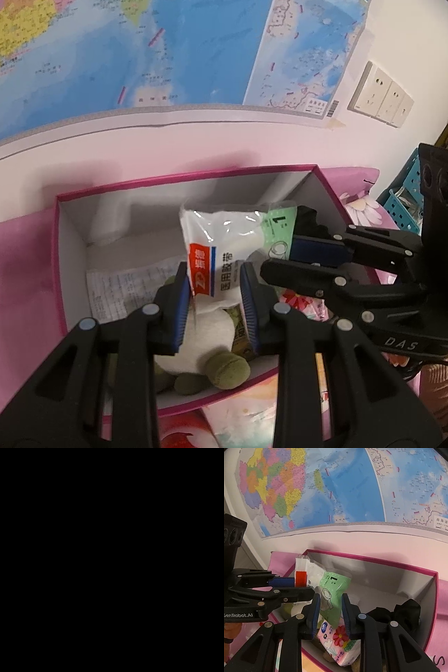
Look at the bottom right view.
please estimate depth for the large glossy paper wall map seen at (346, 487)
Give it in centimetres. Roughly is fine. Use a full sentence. Measured from the camera, the large glossy paper wall map seen at (346, 487) is 15 centimetres away.
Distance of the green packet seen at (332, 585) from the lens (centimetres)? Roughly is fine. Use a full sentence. Seen from the camera, the green packet seen at (332, 585) lies at a depth of 11 centimetres.
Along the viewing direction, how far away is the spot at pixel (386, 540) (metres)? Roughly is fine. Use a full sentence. The camera is separated from the spot at pixel (386, 540) by 0.18 metres.
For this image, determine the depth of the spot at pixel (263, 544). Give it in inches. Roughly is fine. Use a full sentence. In this image, the depth of the spot at pixel (263, 544) is roughly 26 inches.
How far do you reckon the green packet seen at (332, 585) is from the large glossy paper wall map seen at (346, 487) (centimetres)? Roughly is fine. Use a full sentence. The estimated distance from the large glossy paper wall map seen at (346, 487) to the green packet seen at (332, 585) is 16 centimetres.
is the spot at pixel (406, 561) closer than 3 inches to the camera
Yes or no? No.
